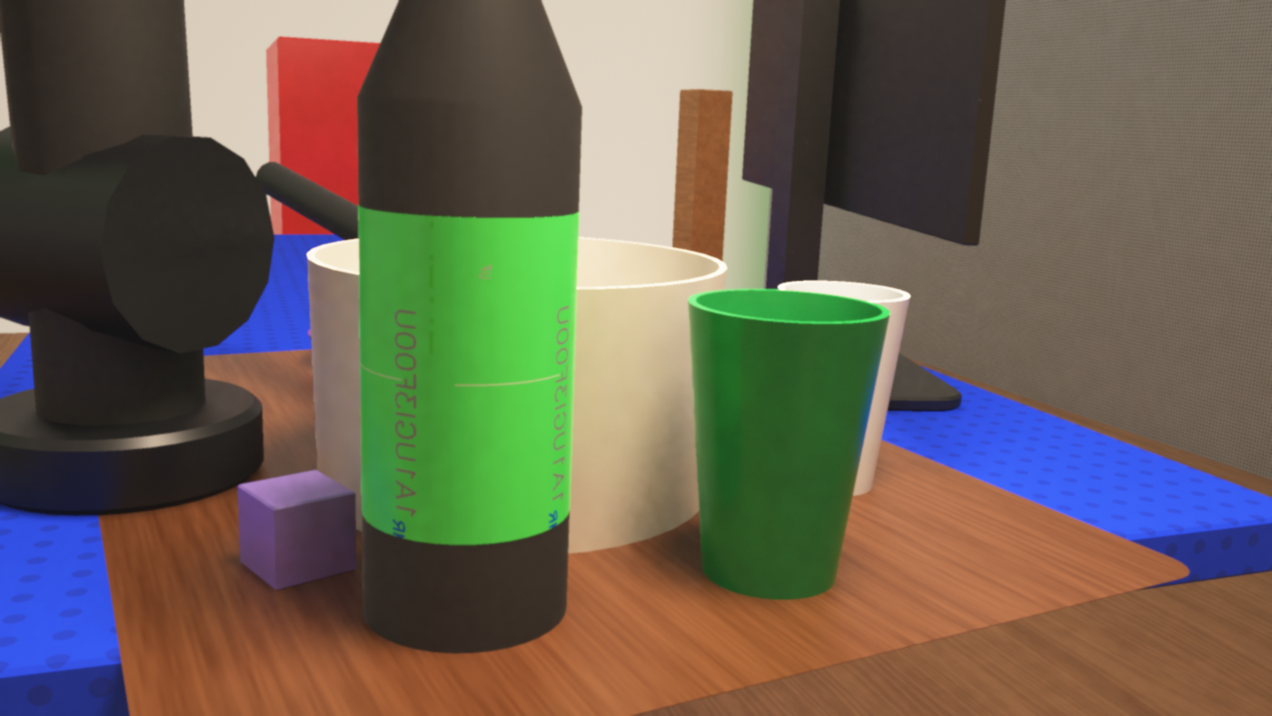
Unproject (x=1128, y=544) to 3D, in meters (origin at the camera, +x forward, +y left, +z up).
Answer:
(0.505, -0.228, -0.087)

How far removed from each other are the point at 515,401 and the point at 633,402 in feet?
0.355

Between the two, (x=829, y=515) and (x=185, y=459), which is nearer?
(x=829, y=515)

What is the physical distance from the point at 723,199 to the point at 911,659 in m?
2.080

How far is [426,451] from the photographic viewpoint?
36.1 cm

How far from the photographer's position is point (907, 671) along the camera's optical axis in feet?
6.655

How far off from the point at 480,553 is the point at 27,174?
283 mm

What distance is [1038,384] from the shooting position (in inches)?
162.92

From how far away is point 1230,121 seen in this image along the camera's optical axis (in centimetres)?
335.7

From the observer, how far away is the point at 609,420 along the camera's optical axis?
0.459 m

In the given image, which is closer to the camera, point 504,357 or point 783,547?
point 504,357

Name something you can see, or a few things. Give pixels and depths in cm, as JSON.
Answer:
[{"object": "cup", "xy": [780, 432], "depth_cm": 40.8}]

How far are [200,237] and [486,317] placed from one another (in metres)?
0.214

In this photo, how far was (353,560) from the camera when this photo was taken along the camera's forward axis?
0.438 meters

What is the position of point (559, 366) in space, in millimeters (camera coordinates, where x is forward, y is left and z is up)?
(375, 26, -3)

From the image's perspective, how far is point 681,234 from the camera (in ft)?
12.725

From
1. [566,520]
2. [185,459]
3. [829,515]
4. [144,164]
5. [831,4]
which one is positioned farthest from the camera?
[831,4]

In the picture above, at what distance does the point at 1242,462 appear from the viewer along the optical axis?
3.377 meters
